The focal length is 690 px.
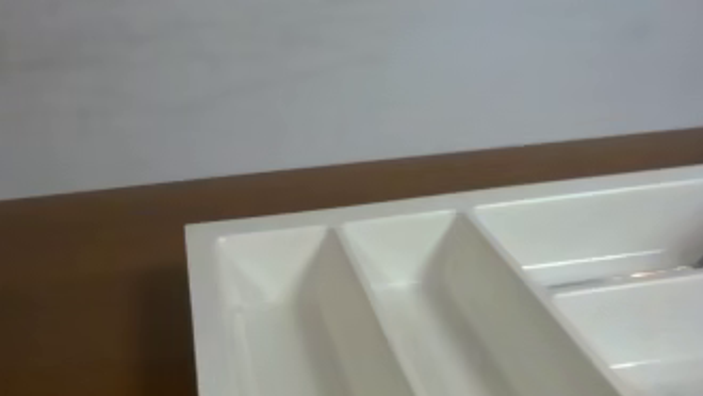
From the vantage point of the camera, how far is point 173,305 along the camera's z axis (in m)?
0.434

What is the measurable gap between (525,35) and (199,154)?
0.990ft

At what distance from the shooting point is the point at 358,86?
2.035 ft

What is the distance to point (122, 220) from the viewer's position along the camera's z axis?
0.545m

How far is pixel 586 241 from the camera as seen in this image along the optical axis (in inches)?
18.70

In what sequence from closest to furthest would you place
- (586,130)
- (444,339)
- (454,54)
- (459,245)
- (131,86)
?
(444,339), (459,245), (131,86), (454,54), (586,130)

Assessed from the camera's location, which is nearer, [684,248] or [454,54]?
[684,248]

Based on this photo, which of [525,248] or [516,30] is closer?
[525,248]

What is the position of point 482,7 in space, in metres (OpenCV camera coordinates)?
(0.107, -0.159, 0.621)

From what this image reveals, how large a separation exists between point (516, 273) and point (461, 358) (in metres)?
0.057

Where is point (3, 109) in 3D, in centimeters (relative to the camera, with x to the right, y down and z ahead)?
(-29.1, -7.5, 55.1)

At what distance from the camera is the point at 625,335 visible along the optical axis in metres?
0.385

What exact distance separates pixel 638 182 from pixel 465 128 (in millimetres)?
206

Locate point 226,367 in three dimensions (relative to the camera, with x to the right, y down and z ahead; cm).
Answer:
(-5.7, 7.7, 30.6)

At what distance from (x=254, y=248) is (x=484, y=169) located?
0.273 m

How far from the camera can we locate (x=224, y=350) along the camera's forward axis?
317mm

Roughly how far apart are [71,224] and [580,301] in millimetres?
383

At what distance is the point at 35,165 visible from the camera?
57.5 cm

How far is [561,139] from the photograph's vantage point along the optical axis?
26.99 inches

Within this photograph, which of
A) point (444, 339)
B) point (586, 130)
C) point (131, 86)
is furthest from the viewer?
point (586, 130)

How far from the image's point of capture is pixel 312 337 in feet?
1.328

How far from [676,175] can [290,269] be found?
261mm

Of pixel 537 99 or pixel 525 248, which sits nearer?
pixel 525 248
